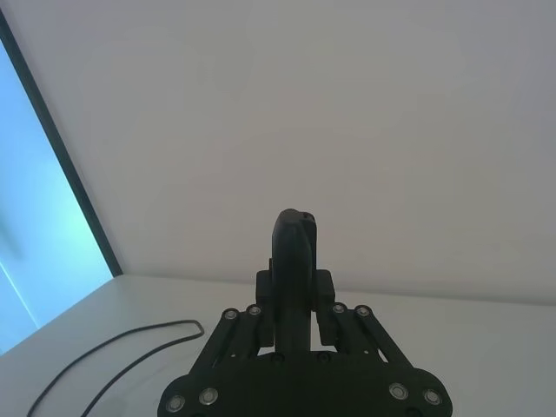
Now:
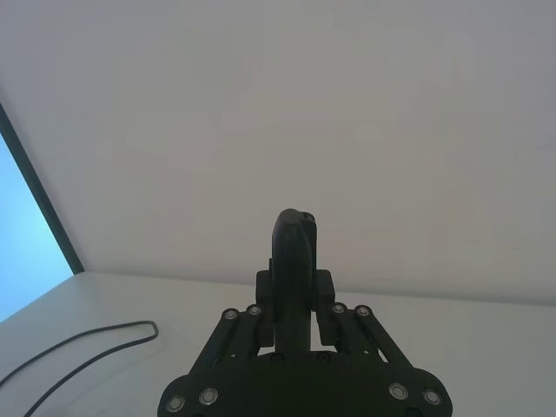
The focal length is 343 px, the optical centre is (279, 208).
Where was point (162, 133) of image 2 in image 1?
[203, 142]
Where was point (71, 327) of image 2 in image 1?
[117, 325]
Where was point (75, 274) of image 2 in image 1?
[114, 277]
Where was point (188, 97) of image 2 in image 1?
[228, 108]
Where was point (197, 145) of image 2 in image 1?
[236, 153]
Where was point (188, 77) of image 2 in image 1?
[230, 89]
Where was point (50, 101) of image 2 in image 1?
[96, 112]
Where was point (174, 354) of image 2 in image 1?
hidden
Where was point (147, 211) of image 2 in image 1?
[185, 216]
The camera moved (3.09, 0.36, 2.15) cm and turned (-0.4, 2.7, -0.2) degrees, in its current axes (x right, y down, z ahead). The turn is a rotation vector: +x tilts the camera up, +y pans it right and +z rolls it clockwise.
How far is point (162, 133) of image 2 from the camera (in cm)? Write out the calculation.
Same point in image 1: (203, 142)
Lens distortion: small
Corrected for the turn = (203, 142) rotated by (0.4, -2.7, 0.2) degrees = (186, 138)
Disparity in x = 186 - 162 = 24 px
Pixels from centre = 186 - 279 = -93 px
Depth = (focal length * move right - pixels from centre * move ahead) / disparity = (343 * 3.09 - (-93) * 2.15) / 24 = (1059.87 - (-199.95)) / 24 = 1259.82 / 24 = 52.5 cm
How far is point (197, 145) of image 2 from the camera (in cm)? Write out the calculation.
Same point in image 1: (236, 153)
Lens distortion: small
Corrected for the turn = (236, 153) rotated by (0.4, -2.7, 0.2) degrees = (220, 150)
Disparity in x = 220 - 197 = 23 px
Pixels from centre = 220 - 279 = -59 px
Depth = (focal length * move right - pixels from centre * move ahead) / disparity = (343 * 3.09 - (-59) * 2.15) / 23 = (1059.87 - (-126.85)) / 23 = 1186.72 / 23 = 51.6 cm
